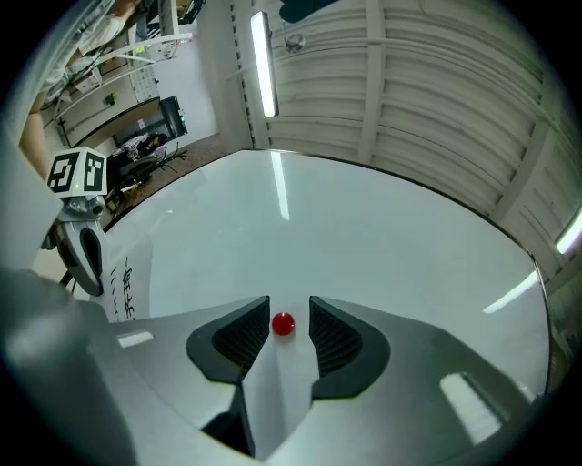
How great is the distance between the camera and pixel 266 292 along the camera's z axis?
121 millimetres

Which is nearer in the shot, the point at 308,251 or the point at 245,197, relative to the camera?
the point at 308,251

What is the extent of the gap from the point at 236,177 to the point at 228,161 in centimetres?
20.6

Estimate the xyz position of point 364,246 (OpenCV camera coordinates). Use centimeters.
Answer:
(8.4, 1.7, 14.8)

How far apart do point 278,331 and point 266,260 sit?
2.83 inches

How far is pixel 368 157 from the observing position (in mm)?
1157

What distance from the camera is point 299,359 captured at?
8.1 cm

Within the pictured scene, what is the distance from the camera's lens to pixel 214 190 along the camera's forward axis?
291 mm

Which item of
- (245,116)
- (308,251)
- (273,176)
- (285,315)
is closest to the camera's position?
(285,315)

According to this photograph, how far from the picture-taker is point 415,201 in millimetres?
201

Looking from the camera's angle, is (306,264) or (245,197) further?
(245,197)

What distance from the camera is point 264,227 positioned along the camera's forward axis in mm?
185

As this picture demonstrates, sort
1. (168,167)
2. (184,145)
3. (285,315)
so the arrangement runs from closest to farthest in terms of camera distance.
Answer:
(285,315) < (168,167) < (184,145)

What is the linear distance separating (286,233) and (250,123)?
9.052ft

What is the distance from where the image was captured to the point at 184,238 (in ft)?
0.608

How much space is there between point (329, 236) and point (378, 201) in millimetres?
122

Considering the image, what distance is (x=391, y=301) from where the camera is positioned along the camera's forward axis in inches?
4.02

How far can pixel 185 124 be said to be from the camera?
2945 mm

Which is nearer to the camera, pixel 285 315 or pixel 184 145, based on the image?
pixel 285 315

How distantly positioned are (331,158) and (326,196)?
0.221 m

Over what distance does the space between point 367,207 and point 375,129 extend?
132.5cm

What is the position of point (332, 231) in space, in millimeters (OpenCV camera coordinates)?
(51, 0, 169)

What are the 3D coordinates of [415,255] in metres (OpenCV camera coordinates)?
(0.146, 0.028, 0.130)
